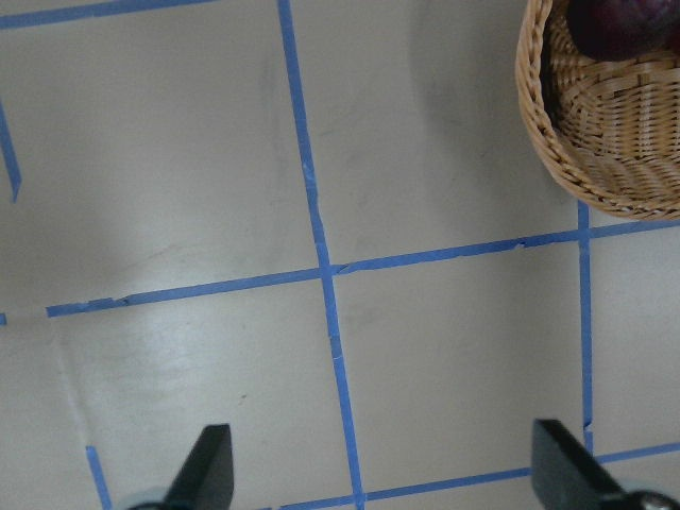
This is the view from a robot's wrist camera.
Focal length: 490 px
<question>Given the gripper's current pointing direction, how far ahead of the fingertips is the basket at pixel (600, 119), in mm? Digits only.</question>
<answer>276</answer>
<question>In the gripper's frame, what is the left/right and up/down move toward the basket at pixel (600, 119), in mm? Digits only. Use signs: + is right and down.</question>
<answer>[206, -143]</answer>
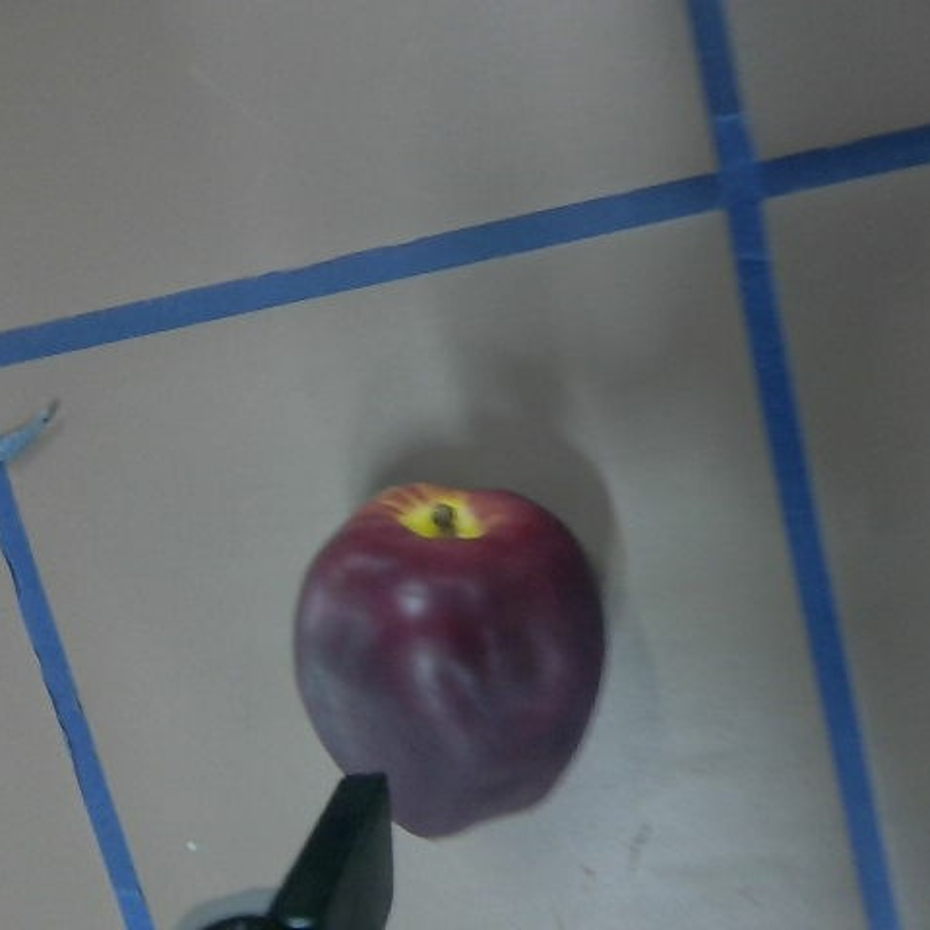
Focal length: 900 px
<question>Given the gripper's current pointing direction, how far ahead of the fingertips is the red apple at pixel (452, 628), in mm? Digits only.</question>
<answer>48</answer>
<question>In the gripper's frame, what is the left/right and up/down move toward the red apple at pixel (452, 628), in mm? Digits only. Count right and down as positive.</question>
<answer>[-44, -15]</answer>
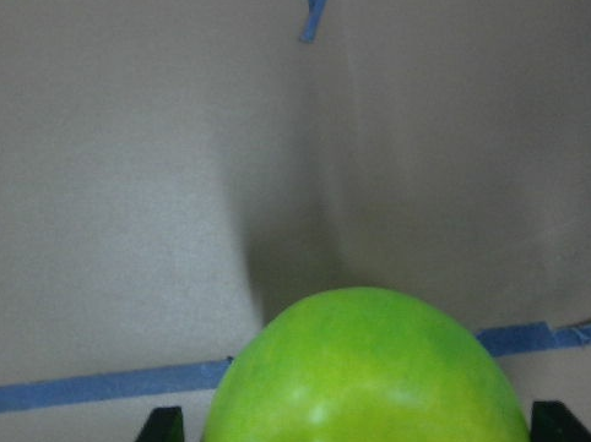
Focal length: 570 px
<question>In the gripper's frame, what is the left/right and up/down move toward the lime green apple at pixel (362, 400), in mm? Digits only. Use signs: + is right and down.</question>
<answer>[0, -16]</answer>
